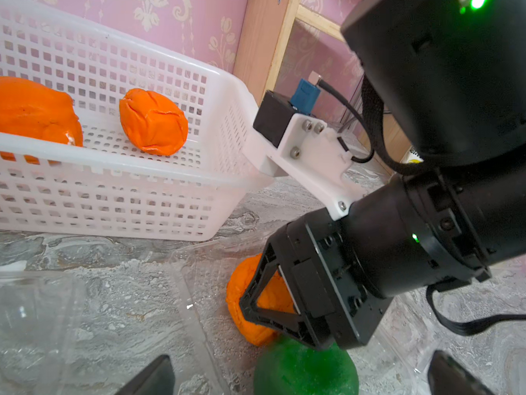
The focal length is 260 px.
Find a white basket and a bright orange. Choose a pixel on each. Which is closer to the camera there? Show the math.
White basket: at (100, 189), depth: about 18.7 cm
Bright orange: at (154, 123), depth: about 31.0 cm
Depths: 18.7 < 31.0
Closer to the camera: white basket
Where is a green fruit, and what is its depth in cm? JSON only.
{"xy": [306, 382], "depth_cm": 15.3}
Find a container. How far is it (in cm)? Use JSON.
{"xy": [203, 265], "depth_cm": 26.0}
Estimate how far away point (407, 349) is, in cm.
28.5
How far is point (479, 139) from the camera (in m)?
0.084
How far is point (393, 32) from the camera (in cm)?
7.5
